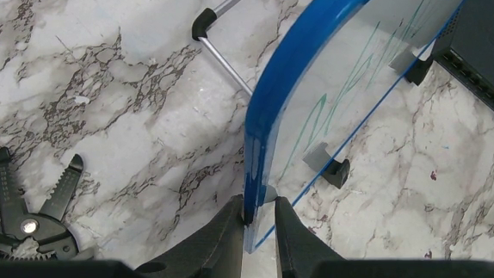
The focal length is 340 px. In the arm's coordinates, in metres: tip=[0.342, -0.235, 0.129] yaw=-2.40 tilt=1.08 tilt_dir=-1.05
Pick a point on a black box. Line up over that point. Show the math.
Black box: pixel (484, 47)
Going straight down, the gripper lands at: (209, 209)
Gap right in the image ≈ 0.281 m
Gap up in the image ≈ 0.172 m
Image right, in the arm's axes = (cos(yaw), sin(yaw)) = (cos(-2.40), sin(-2.40)) = (-0.737, -0.675)
Image up, in the arm's axes = (-sin(yaw), cos(yaw)) = (0.675, -0.737)
Move = gap right × image right + gap up × image up = 0.281 × (-0.737, -0.675) + 0.172 × (0.675, -0.737) = (-0.091, -0.316) m
Target = tip + move = (0.342, -0.235) + (-0.091, -0.316) = (0.251, -0.551) m
Distance to move = √((-0.091)² + (-0.316)²) = 0.329 m
Lined up already (within 0.02 m)? 0.329 ≥ 0.02, so no
